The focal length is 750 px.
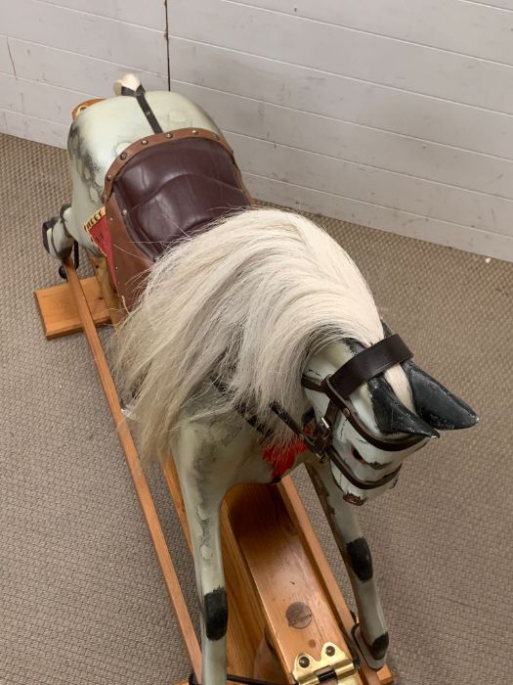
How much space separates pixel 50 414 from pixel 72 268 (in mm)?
363

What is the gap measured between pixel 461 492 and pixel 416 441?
1.09m

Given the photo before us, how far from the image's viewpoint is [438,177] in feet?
6.67

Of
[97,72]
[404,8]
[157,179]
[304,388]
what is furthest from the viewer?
[97,72]

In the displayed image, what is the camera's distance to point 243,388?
36.0 inches

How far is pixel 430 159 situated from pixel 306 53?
0.44 meters

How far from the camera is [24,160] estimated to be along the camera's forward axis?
223 cm

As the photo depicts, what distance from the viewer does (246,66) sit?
187 cm

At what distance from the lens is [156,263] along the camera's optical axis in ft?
3.42

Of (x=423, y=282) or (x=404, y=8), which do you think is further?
(x=423, y=282)

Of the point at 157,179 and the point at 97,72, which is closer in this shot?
the point at 157,179

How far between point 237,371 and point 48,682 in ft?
3.28

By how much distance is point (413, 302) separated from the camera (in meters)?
2.10

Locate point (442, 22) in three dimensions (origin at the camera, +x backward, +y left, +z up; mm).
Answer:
(-1671, -415, 713)

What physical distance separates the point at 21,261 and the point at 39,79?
20.7 inches

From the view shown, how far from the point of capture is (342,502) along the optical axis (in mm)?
1150

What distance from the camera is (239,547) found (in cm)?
123

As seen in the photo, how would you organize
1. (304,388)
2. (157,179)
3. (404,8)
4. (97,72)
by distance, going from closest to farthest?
(304,388)
(157,179)
(404,8)
(97,72)

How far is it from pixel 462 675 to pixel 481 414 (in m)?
0.63

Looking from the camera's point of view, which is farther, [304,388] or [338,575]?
[338,575]

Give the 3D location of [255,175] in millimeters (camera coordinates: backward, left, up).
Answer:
(-2184, 3, 487)

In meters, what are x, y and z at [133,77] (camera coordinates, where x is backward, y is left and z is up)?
(-1.44, 0.24, 0.51)

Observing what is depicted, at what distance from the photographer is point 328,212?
2.24m
